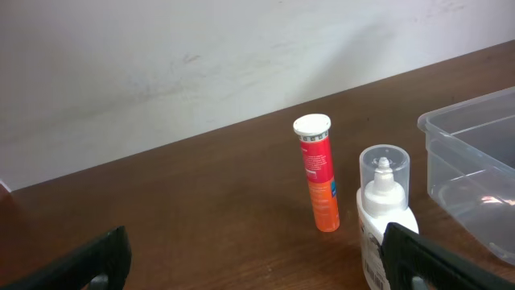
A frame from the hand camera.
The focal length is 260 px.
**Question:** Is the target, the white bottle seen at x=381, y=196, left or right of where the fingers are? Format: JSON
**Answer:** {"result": "right"}

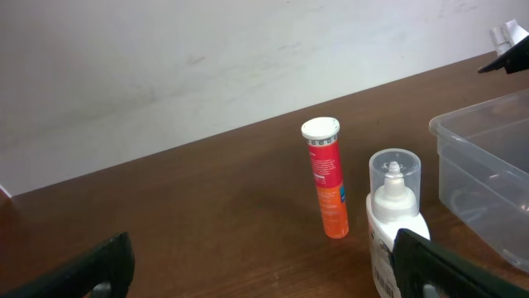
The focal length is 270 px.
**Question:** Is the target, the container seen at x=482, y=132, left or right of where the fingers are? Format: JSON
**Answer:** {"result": "right"}

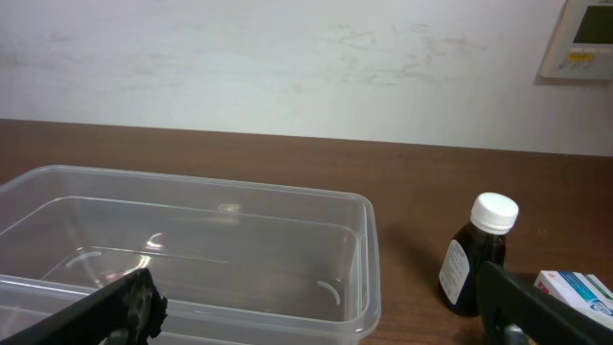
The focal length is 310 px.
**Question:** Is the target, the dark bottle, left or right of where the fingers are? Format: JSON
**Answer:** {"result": "right"}

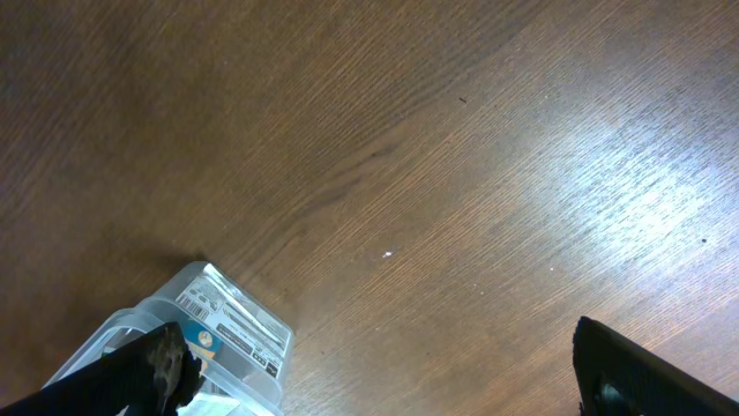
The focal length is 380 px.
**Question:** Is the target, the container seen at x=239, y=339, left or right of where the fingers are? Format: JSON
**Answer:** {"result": "left"}

